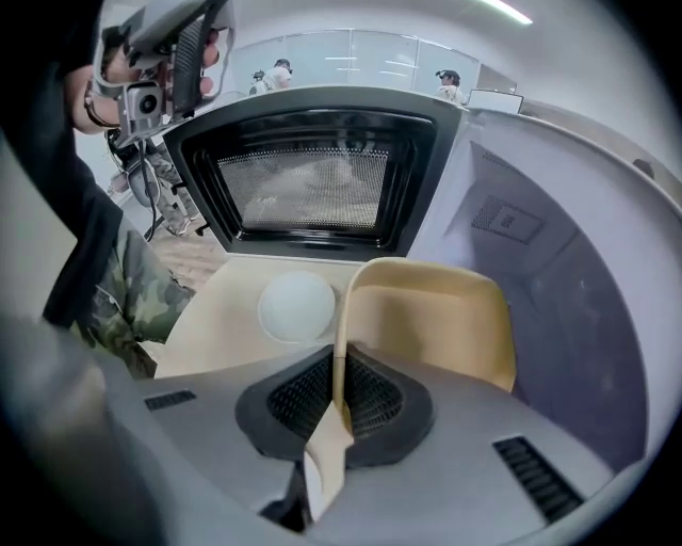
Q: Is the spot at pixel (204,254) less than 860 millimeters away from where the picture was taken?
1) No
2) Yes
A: 1
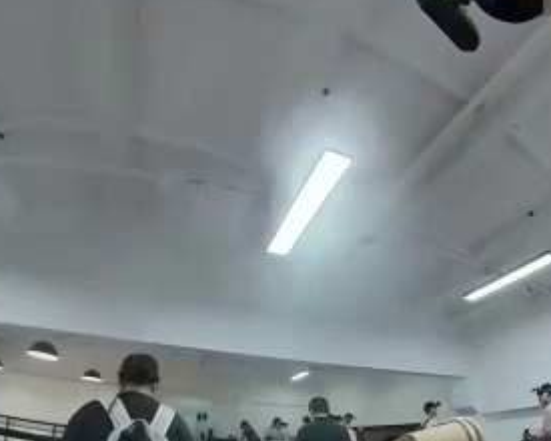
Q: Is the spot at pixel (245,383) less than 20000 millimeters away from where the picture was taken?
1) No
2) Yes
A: 2
